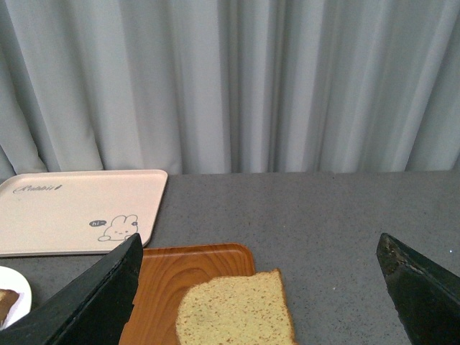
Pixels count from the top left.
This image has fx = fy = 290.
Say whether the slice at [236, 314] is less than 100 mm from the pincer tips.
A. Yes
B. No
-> B.
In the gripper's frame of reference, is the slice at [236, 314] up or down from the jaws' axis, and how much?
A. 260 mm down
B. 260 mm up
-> A.
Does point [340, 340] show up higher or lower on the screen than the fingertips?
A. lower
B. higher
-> A.
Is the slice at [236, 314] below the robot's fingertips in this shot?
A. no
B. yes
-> B.
